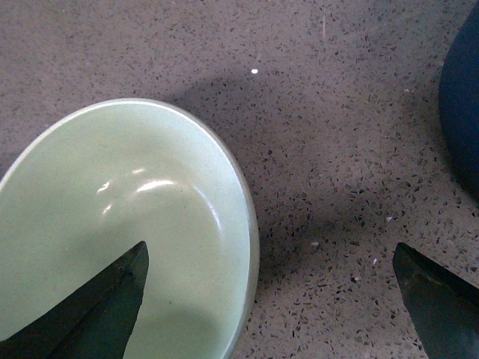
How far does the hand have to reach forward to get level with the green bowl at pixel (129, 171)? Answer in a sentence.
The remaining forward travel before the fingers are even with the green bowl at pixel (129, 171) is 6 centimetres.
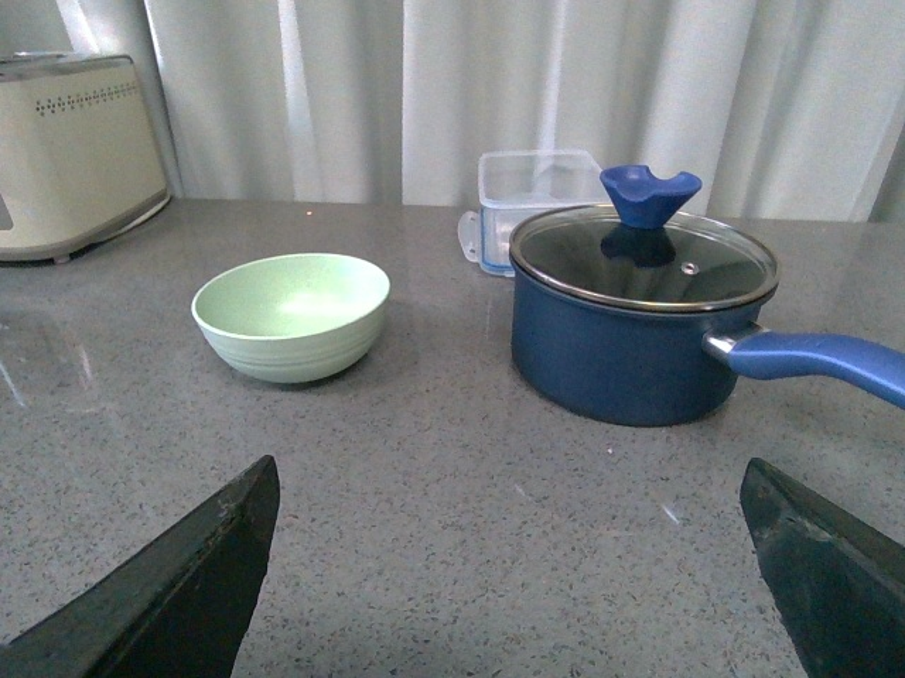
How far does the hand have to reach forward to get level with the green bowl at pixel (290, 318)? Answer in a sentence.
The remaining forward travel before the fingers are even with the green bowl at pixel (290, 318) is 32 centimetres.
